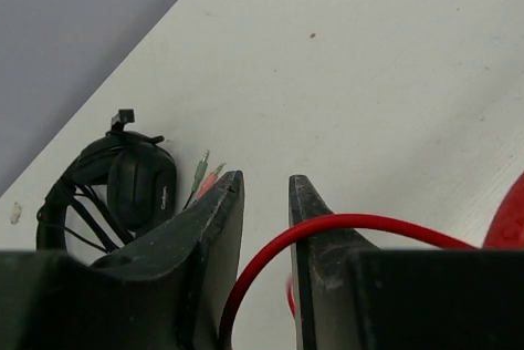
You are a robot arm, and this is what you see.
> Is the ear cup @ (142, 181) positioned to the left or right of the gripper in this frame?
left
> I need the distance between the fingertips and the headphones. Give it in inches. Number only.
12.7
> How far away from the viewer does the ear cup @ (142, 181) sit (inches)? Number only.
16.9
